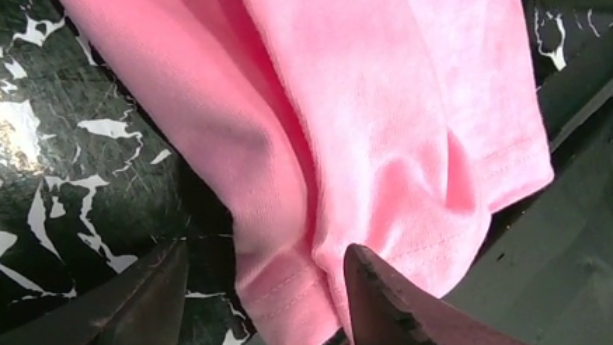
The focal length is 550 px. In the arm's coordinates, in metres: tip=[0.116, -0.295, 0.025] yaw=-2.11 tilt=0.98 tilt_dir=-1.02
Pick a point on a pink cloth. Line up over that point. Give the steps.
Pink cloth: pixel (306, 10)
Going straight down, the gripper lands at: (255, 260)
Offset right in the picture ≈ 0.000 m
Offset up in the picture ≈ 0.064 m
Picture right, in the arm's axes = (cos(yaw), sin(yaw)) = (cos(-2.11), sin(-2.11)) = (-0.513, -0.858)
Picture up, in the arm's axes = (-sin(yaw), cos(yaw)) = (0.858, -0.513)
Move = offset right * picture right + offset up * picture up = 0.000 * (-0.513, -0.858) + 0.064 * (0.858, -0.513) = (0.055, -0.033) m
New position = tip + move = (0.116, -0.295) + (0.055, -0.033) = (0.171, -0.328) m
Length of the move = sqrt(0.055^2 + (-0.033)^2) = 0.064 m
Lined up to begin with (within 0.02 m)? 0.064 >= 0.02, so no
